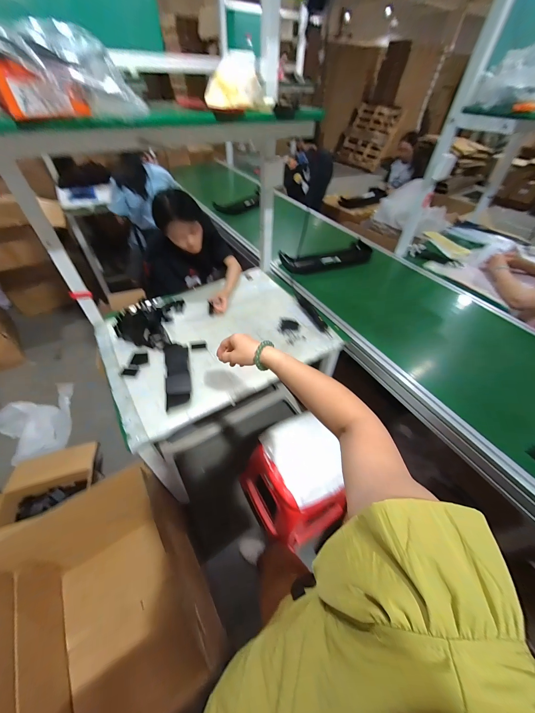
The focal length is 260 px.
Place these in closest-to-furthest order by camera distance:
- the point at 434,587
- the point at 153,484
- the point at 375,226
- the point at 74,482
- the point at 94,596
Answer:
1. the point at 434,587
2. the point at 153,484
3. the point at 94,596
4. the point at 74,482
5. the point at 375,226

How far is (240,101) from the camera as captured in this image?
24.95 inches

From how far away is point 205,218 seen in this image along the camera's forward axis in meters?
1.142

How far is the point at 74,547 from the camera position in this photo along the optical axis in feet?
3.350

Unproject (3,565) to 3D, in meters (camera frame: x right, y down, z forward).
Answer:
(-0.877, 0.694, 0.868)

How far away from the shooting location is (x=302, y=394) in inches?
17.40

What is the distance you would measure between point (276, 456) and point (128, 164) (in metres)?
1.808

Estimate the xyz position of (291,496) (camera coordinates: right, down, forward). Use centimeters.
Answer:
(7.9, 45.5, 85.1)

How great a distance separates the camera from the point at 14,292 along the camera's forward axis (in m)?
2.027

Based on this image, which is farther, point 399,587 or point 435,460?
point 435,460

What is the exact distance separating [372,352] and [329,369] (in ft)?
0.770

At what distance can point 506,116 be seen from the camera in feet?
2.943

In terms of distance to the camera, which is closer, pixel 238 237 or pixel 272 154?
pixel 272 154

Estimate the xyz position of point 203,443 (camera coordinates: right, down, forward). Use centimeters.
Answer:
(-35.7, 48.3, 144.4)

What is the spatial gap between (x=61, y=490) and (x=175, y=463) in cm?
54.6

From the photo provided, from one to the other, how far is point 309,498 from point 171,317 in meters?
0.811

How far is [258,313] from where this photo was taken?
3.328ft

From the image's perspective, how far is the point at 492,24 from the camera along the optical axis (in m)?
0.810

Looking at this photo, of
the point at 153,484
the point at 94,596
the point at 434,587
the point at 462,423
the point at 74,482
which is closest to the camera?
the point at 434,587

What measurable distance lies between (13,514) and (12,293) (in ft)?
5.581

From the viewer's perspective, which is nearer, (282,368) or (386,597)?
(386,597)

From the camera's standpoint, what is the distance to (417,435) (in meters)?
1.205

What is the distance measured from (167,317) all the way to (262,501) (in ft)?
2.826
